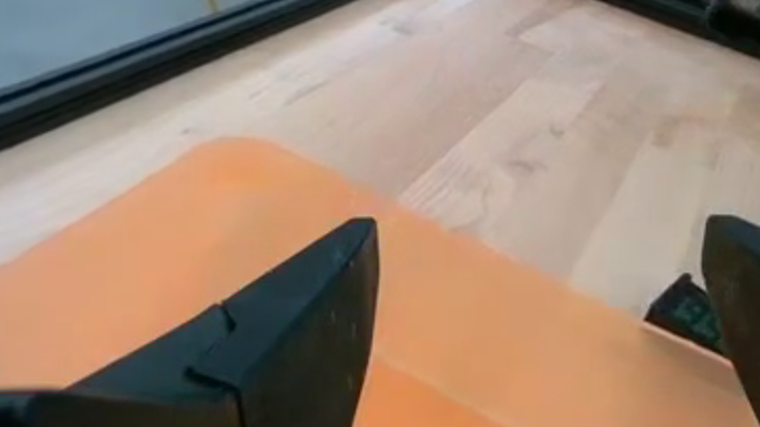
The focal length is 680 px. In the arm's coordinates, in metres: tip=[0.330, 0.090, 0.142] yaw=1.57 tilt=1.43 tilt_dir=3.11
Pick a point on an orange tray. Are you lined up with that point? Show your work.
Orange tray: pixel (121, 261)
Spot straight below the gripper: below the picture
Offset right in the picture ~ -0.126 m
Offset up in the picture ~ 0.123 m
Picture right, in the arm's axes = (cos(yaw), sin(yaw)) = (cos(1.57), sin(1.57)) = (0.001, 1.000)
Picture up, in the arm's axes = (-sin(yaw), cos(yaw)) = (-1.000, 0.001)
Move = offset right * picture right + offset up * picture up = -0.126 * (0.001, 1.000) + 0.123 * (-1.000, 0.001) = (-0.123, -0.126) m
New position = tip + move = (0.330, 0.090) + (-0.123, -0.126) = (0.207, -0.036) m
Length of the move = sqrt((-0.123)**2 + (-0.126)**2) = 0.176 m
Lined up (within 0.02 m)? 0.176 >= 0.02, so no
